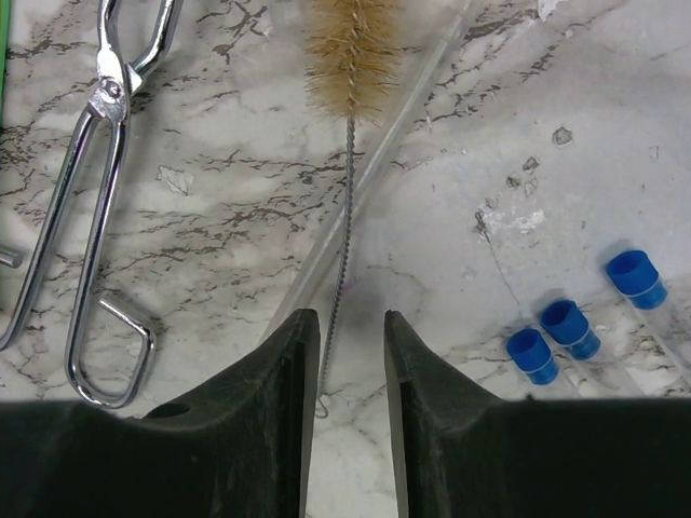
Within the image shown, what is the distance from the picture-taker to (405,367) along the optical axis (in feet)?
0.31

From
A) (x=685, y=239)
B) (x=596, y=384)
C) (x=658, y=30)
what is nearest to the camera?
(x=658, y=30)

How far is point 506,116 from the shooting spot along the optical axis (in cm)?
13.7

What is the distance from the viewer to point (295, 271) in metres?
0.16

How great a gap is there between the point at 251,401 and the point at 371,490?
0.14 m

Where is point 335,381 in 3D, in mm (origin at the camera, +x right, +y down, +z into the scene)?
(-4, 46, 176)

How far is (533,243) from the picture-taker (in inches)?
5.91

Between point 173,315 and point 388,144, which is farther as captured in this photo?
point 173,315

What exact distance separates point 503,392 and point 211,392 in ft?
0.41

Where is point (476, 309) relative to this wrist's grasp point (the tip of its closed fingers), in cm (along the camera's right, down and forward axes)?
(4.4, -0.2, 1.1)

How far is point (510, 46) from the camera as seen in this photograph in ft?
0.43

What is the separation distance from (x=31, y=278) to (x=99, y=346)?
34 mm

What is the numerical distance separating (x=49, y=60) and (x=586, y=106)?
0.16 meters

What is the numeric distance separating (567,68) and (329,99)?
6.9 centimetres

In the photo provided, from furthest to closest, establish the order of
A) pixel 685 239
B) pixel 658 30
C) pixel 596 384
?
pixel 596 384 → pixel 685 239 → pixel 658 30

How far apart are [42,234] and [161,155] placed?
5.1 centimetres

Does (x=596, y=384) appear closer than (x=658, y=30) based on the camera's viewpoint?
No

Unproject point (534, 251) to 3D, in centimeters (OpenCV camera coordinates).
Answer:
(6.2, -0.2, 15.1)

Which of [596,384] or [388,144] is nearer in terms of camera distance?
[388,144]

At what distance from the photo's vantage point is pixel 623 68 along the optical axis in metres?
0.13

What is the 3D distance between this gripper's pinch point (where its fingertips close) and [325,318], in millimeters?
19

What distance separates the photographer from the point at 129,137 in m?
0.15

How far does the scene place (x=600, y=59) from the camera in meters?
0.13

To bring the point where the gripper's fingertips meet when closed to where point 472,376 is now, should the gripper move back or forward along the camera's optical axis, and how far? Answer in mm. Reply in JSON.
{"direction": "forward", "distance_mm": 21}

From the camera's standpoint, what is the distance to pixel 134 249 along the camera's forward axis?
0.16m

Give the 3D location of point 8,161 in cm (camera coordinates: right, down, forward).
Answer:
(-10.9, -3.2, 15.5)

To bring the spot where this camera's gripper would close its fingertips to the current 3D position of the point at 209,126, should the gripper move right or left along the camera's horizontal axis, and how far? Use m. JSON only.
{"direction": "left", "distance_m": 0.043}
